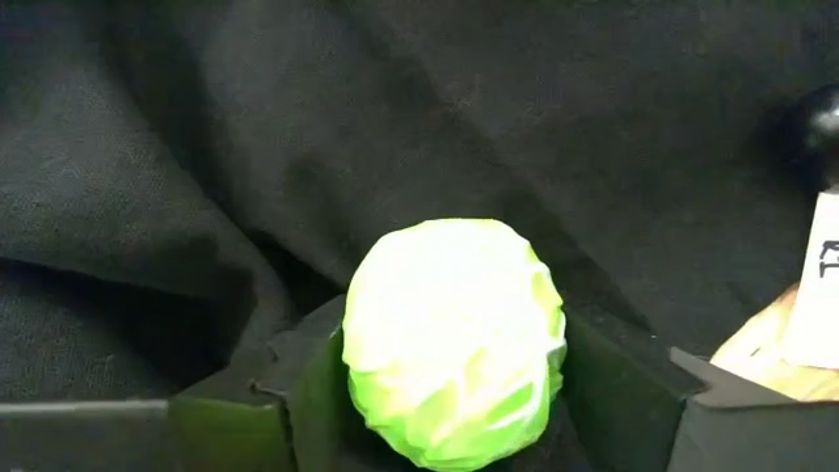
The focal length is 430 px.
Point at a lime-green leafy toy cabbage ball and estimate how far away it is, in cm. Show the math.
Pixel: (455, 320)
Edge pixels: (345, 344), (564, 344)
Size in pixels = 564 - 345 = 219 px
Real size ≈ 4.1 cm
Distance from the camera = focal length · real size / size in pixels = 430 · 4.1 / 219 = 8.1 cm
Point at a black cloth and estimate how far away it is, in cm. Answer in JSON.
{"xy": [237, 133], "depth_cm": 9.7}
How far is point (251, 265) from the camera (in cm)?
9.6
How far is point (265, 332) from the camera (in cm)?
9.8
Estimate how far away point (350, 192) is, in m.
0.100
